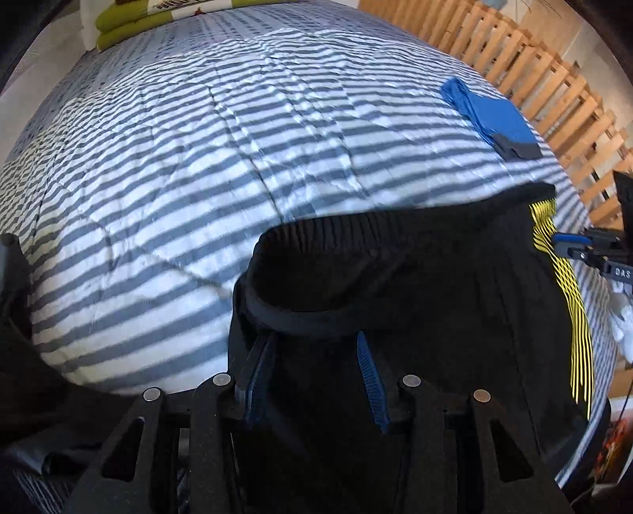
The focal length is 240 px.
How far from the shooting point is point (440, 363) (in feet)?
0.416

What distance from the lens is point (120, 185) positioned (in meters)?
0.133

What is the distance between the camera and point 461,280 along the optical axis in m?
0.148

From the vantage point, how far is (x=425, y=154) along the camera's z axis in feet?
0.582

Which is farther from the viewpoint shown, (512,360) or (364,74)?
(364,74)

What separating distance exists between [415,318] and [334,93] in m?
0.213

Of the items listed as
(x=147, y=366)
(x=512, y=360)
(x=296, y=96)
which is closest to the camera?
(x=147, y=366)

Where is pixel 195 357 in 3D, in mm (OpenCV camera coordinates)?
(-61, 45, 108)

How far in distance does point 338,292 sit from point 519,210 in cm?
21.6

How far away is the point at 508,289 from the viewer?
151mm

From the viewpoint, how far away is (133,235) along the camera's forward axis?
12.4 cm

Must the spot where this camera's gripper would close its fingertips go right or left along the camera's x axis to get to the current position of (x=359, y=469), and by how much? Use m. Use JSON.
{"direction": "right", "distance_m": 0.025}

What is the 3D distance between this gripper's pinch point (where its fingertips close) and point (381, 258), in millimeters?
58

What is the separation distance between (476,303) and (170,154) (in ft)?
0.824

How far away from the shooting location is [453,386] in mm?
121

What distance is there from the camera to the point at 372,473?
9.8cm

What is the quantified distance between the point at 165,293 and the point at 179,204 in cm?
5.8

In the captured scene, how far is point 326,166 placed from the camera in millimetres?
156

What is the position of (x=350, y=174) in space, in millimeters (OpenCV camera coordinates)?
(24, -65, 157)

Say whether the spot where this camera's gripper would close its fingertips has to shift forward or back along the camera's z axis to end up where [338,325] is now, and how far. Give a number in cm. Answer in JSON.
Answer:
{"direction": "back", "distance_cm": 2.4}

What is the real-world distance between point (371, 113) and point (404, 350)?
7.84 inches

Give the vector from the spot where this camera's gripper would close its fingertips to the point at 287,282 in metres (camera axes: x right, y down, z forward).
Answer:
(-0.015, -0.028, 0.001)

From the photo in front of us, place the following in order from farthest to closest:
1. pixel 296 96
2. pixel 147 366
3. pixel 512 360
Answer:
pixel 296 96 → pixel 512 360 → pixel 147 366

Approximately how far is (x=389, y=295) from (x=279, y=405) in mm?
86

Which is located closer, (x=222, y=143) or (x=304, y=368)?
(x=304, y=368)

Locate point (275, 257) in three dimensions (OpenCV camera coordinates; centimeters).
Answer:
(-2.2, -0.7, 13.4)
